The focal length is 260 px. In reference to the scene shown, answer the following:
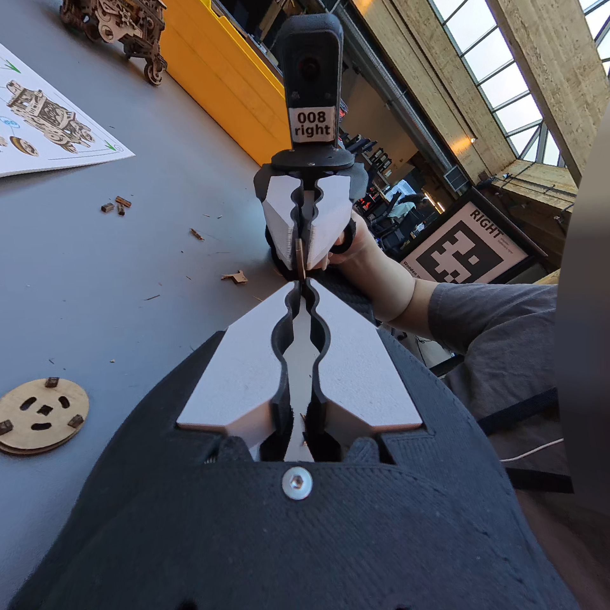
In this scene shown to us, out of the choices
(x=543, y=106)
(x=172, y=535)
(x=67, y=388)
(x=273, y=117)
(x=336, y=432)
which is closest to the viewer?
(x=172, y=535)

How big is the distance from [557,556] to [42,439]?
31.5 cm

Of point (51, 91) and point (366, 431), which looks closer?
point (366, 431)

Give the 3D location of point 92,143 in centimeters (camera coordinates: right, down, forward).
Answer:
(-15.9, -12.1, 19.2)

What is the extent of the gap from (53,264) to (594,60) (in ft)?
16.805

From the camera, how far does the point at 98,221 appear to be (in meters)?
0.157

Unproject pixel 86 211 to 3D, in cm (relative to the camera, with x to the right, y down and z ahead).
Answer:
(-13.3, -5.7, 15.6)

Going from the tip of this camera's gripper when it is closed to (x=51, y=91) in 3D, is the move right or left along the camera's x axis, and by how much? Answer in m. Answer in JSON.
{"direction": "left", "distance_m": 0.190}

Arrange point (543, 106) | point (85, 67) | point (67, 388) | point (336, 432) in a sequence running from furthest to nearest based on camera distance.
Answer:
point (543, 106)
point (85, 67)
point (67, 388)
point (336, 432)

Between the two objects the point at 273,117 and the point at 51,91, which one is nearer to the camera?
the point at 51,91

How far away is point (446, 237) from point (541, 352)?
0.529 metres

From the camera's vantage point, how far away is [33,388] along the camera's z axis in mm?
92

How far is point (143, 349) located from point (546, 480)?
307mm

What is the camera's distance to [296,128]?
22.9 cm

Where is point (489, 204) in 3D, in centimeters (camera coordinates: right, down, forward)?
(46.9, -25.7, 65.2)

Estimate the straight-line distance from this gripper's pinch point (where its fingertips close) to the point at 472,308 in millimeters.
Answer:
315

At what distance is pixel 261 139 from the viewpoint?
0.428 m

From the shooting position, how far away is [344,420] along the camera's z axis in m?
0.067

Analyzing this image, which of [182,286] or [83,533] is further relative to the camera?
[182,286]

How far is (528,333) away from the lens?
0.960 feet

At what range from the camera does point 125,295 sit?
0.143 metres

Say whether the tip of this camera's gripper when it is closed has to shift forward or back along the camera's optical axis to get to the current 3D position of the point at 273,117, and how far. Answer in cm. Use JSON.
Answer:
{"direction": "forward", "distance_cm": 25.1}

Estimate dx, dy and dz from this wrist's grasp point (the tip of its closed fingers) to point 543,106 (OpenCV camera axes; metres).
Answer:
(2.966, -2.460, 3.034)

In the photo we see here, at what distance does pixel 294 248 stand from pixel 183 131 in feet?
0.933

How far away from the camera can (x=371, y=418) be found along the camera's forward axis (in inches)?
2.58

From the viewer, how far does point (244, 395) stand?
2.83 inches

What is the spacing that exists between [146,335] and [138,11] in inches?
14.91
